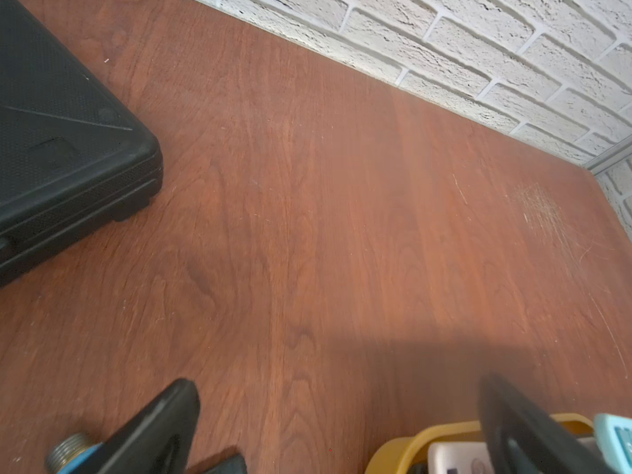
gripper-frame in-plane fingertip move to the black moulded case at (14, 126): Left: 0.200 m, up: 0.052 m.
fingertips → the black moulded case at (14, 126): 0.241 m.
